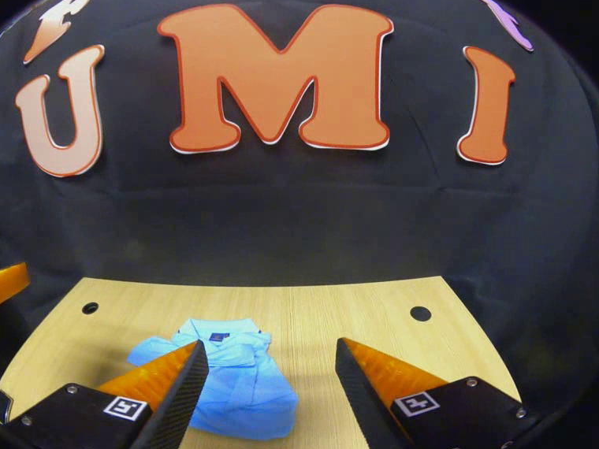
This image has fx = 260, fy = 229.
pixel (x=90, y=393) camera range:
1.9 inches.
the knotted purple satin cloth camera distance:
Not visible.
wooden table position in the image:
(x=390, y=333)
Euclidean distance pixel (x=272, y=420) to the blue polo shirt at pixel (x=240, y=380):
4.0 inches.
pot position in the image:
Not in view.
